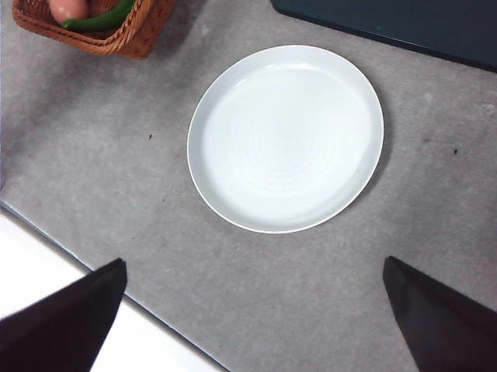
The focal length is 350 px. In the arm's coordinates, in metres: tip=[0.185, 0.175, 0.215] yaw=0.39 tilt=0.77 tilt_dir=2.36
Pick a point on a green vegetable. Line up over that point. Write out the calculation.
Green vegetable: pixel (112, 18)
Spot straight below the gripper: (334, 289)
Error right in the image ≈ -0.215 m
Error up in the image ≈ 0.289 m
Image right, in the arm's axes = (cos(yaw), sin(yaw)) = (cos(0.39), sin(0.39)) = (0.925, 0.380)
Image up, in the arm's axes = (-sin(yaw), cos(yaw)) = (-0.380, 0.925)
Move = error right × image right + error up × image up = -0.215 × (0.925, 0.380) + 0.289 × (-0.380, 0.925) = (-0.309, 0.186) m
Target = tip + move = (0.185, 0.175) + (-0.309, 0.186) = (-0.124, 0.361) m
Distance to move = √((-0.309)² + 0.186²) = 0.361 m
Lined up to begin with (within 0.02 m)? 0.361 ≥ 0.02, so no
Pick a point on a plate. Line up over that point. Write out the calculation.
Plate: pixel (285, 133)
Spot straight below the gripper: (334, 289)
Error right in the image ≈ -0.036 m
Error up in the image ≈ 0.144 m
Image right, in the arm's axes = (cos(yaw), sin(yaw)) = (cos(0.39), sin(0.39)) = (0.925, 0.380)
Image up, in the arm's axes = (-sin(yaw), cos(yaw)) = (-0.380, 0.925)
Move = error right × image right + error up × image up = -0.036 × (0.925, 0.380) + 0.144 × (-0.380, 0.925) = (-0.088, 0.120) m
Target = tip + move = (0.185, 0.175) + (-0.088, 0.120) = (0.097, 0.295) m
Distance to move = √((-0.088)² + 0.120²) = 0.149 m
Lined up to begin with (within 0.02 m)? 0.149 ≥ 0.02, so no
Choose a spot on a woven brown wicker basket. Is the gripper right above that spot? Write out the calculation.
Woven brown wicker basket: pixel (133, 40)
Spot straight below the gripper: (334, 289)
Error right in the image ≈ -0.188 m
Error up in the image ≈ 0.258 m
Image right, in the arm's axes = (cos(yaw), sin(yaw)) = (cos(0.39), sin(0.39)) = (0.925, 0.380)
Image up, in the arm's axes = (-sin(yaw), cos(yaw)) = (-0.380, 0.925)
Move = error right × image right + error up × image up = -0.188 × (0.925, 0.380) + 0.258 × (-0.380, 0.925) = (-0.272, 0.167) m
Target = tip + move = (0.185, 0.175) + (-0.272, 0.167) = (-0.087, 0.342) m
Distance to move = √((-0.272)² + 0.167²) = 0.319 m
Lined up (within 0.02 m)? 0.319 ≥ 0.02, so no
